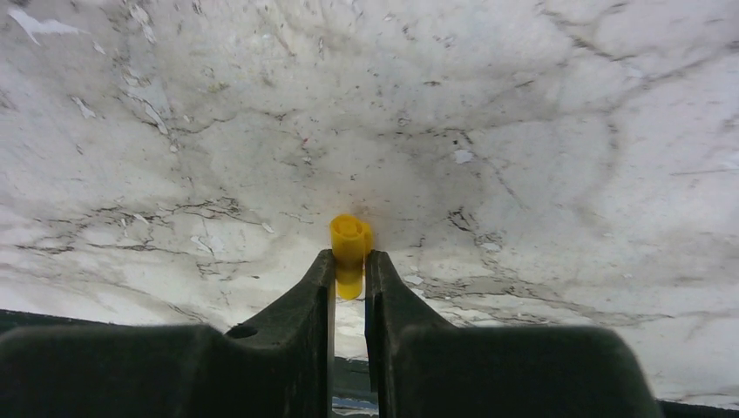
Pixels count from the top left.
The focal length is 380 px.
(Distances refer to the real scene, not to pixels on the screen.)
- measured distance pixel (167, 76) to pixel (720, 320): 9.5 inches
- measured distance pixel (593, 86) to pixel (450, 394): 4.1 inches
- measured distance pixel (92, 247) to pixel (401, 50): 6.6 inches
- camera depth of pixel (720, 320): 6.6 inches
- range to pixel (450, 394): 1.2 inches
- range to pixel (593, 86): 4.1 inches
